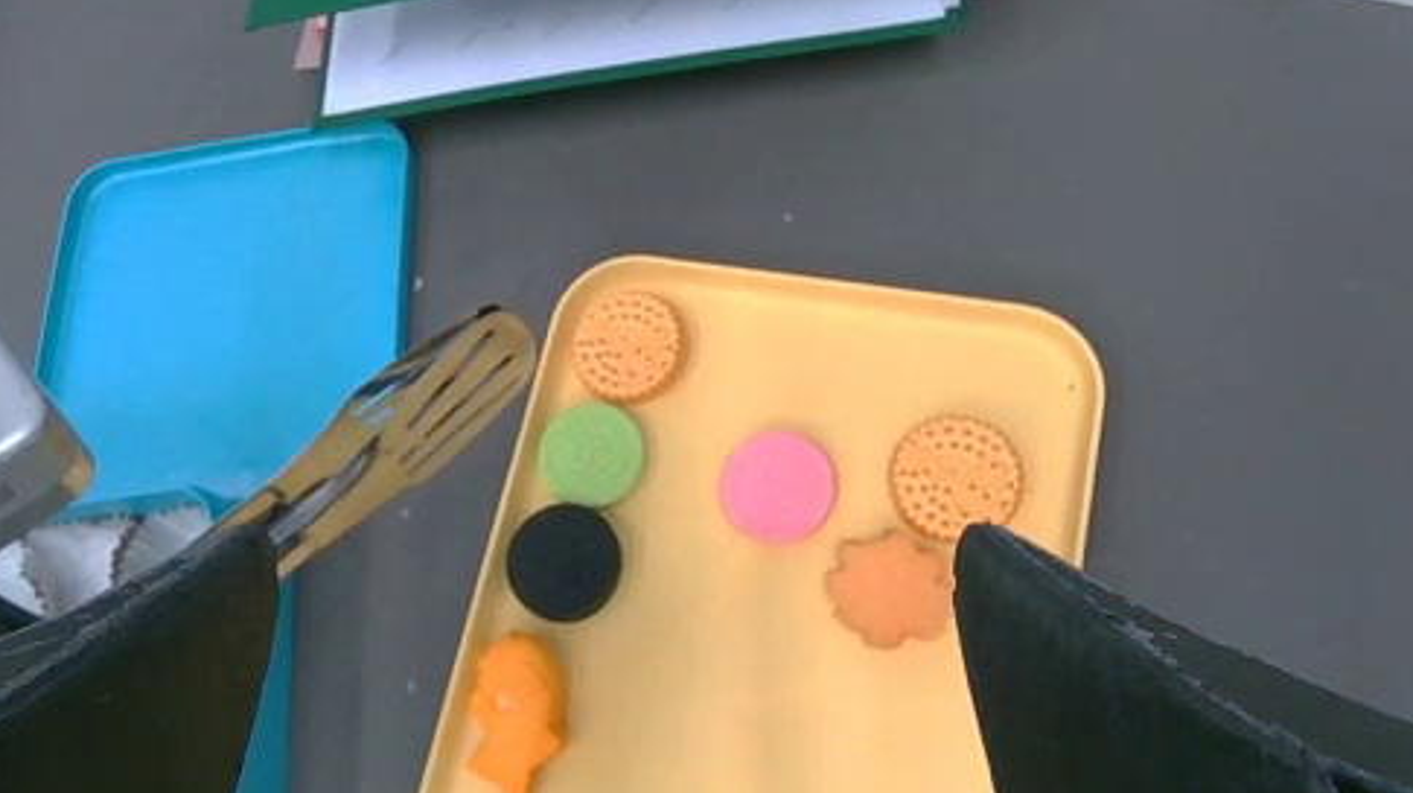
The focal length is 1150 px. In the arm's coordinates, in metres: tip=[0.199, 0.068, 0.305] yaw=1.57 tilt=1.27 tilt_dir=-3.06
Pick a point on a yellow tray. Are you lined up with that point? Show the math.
Yellow tray: at (761, 762)
Where the gripper would land if lowered vertically: (807, 747)
Error right in the picture ≈ -0.017 m
Error up in the picture ≈ -0.006 m
Picture right, in the arm's axes = (cos(yaw), sin(yaw)) = (cos(1.57), sin(1.57)) = (0.001, 1.000)
Picture up, in the arm's axes = (-sin(yaw), cos(yaw)) = (-1.000, 0.001)
Move = error right · picture right + error up · picture up = -0.017 · (0.001, 1.000) + (-0.006) · (-1.000, 0.001) = (0.006, -0.017) m
Target = tip + move = (0.199, 0.068) + (0.006, -0.017) = (0.205, 0.051) m
Distance to move = √(0.006² + (-0.017)²) = 0.018 m
Lined up (within 0.02 m)? 0.018 < 0.02, so yes
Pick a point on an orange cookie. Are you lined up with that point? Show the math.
Orange cookie: at (954, 470)
Where the gripper would land if lowered vertically: (807, 747)
Error right in the picture ≈ 0.060 m
Error up in the picture ≈ 0.097 m
Picture right, in the arm's axes = (cos(yaw), sin(yaw)) = (cos(1.57), sin(1.57)) = (0.001, 1.000)
Picture up, in the arm's axes = (-sin(yaw), cos(yaw)) = (-1.000, 0.001)
Move = error right · picture right + error up · picture up = 0.060 · (0.001, 1.000) + 0.097 · (-1.000, 0.001) = (-0.097, 0.060) m
Target = tip + move = (0.199, 0.068) + (-0.097, 0.060) = (0.102, 0.128) m
Distance to move = √((-0.097)² + 0.060²) = 0.114 m
Lined up (within 0.02 m)? 0.114 ≥ 0.02, so no
